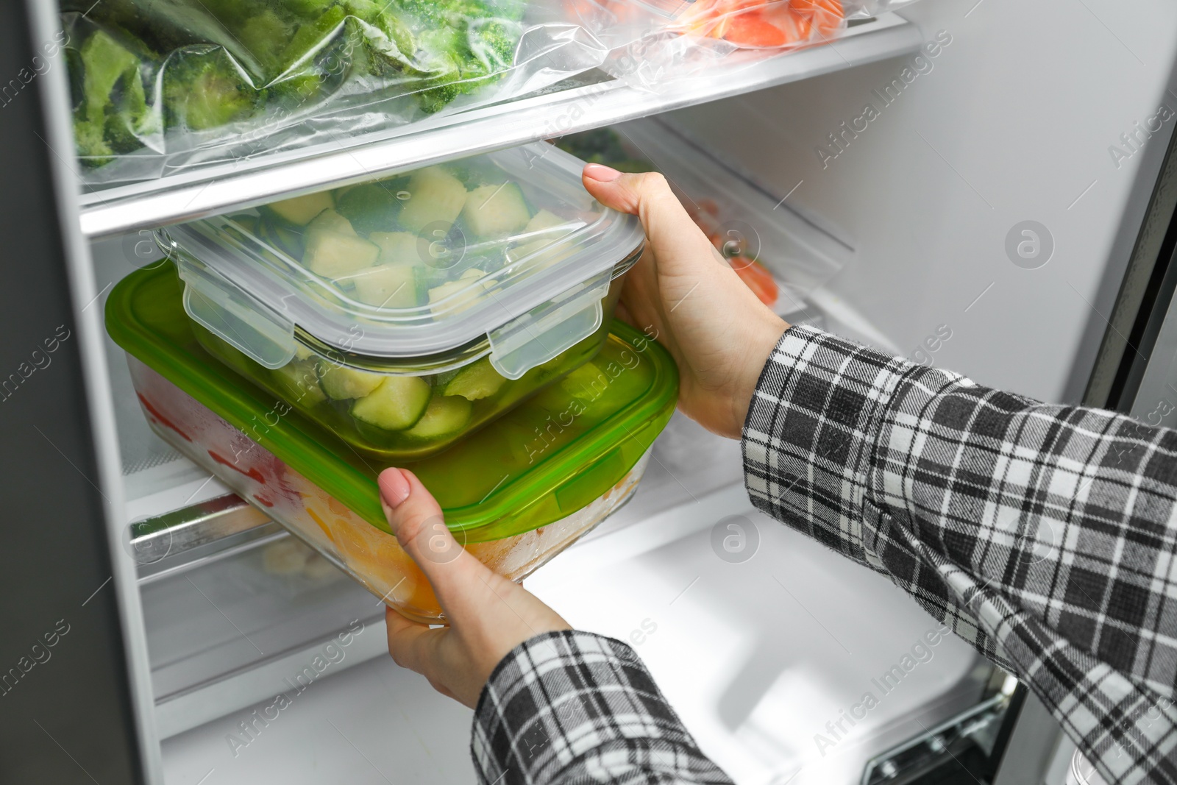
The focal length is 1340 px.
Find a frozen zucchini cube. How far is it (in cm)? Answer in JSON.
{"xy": [394, 402], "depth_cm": 49.0}
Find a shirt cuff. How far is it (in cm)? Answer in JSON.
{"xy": [818, 435], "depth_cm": 57.1}
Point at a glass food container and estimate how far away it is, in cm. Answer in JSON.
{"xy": [468, 479], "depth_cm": 52.5}
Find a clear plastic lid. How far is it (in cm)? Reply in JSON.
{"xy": [415, 266], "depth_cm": 49.3}
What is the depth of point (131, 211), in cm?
42.5
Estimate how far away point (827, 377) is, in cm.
57.4
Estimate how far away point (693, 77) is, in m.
0.558
